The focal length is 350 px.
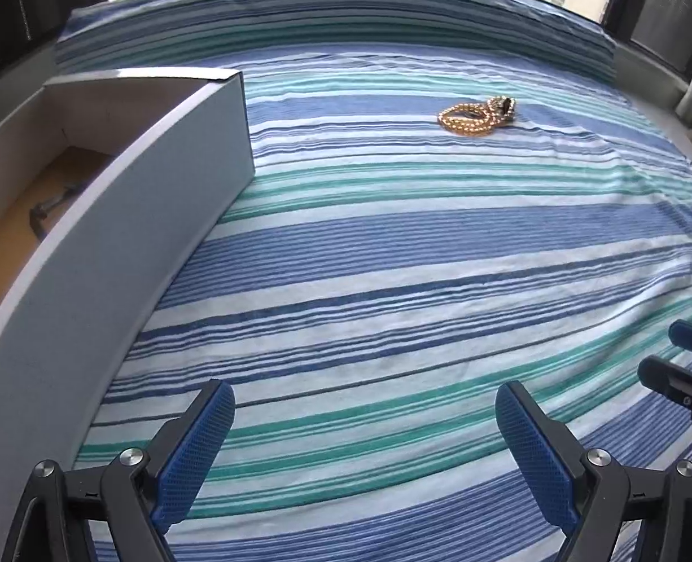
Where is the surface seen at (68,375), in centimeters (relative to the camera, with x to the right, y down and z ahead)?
(-15.6, 5.1, 14.4)

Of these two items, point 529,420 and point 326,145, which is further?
point 326,145

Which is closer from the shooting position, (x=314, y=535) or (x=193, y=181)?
(x=314, y=535)

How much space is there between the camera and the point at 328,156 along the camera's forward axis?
1.015 feet

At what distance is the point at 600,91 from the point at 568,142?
398mm

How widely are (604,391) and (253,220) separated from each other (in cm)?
29.7

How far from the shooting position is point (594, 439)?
0.175 meters

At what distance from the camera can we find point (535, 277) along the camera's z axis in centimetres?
24.6

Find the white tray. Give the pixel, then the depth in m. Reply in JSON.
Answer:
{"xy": [84, 265], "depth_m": 0.143}

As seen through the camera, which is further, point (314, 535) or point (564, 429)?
point (314, 535)

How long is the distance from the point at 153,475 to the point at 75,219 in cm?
13.2

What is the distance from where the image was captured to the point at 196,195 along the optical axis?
222mm

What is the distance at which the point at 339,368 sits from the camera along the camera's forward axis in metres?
0.203

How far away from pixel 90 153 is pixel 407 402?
42.5cm

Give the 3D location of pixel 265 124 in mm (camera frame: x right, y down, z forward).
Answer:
(-86, -165, 336)

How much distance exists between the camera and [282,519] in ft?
0.500

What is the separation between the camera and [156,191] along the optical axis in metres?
0.181

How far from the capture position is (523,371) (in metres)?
0.204
